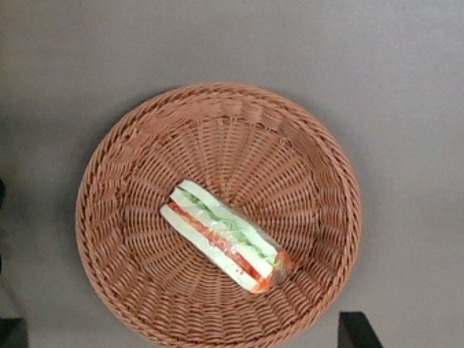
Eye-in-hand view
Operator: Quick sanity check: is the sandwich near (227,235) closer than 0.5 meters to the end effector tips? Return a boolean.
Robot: true
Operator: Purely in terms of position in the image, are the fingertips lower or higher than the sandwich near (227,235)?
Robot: lower
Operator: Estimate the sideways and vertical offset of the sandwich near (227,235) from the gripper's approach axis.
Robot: left by 0.010 meters / down by 0.091 meters
